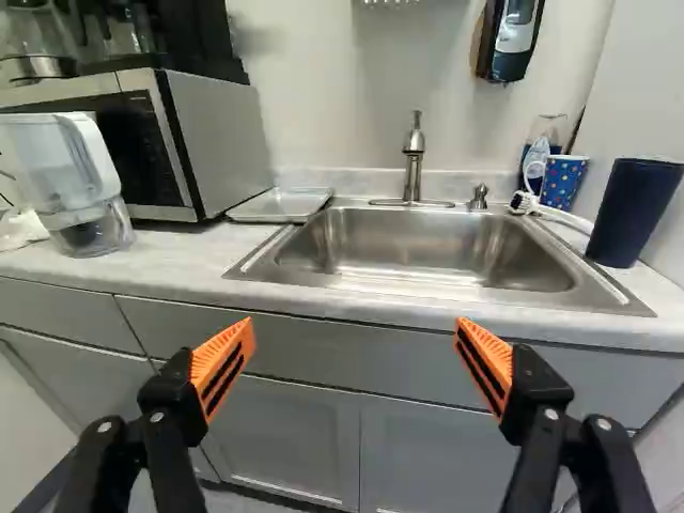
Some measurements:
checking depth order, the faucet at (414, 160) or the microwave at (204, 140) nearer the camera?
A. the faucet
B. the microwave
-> B
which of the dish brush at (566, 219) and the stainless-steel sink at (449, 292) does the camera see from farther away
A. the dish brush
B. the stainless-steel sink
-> A
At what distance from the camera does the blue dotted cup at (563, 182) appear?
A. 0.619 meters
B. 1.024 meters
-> A
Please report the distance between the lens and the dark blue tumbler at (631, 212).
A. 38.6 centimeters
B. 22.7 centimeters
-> A
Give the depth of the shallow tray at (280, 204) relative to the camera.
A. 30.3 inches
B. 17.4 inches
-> A
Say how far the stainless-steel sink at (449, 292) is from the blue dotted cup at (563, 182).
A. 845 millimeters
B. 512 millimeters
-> B
